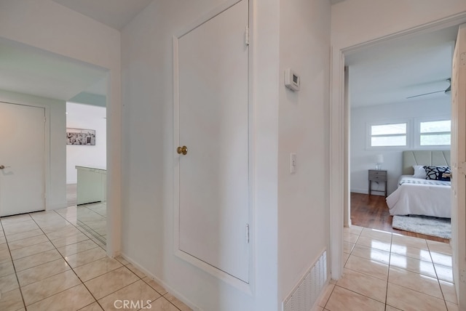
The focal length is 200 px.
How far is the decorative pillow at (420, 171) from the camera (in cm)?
459.8
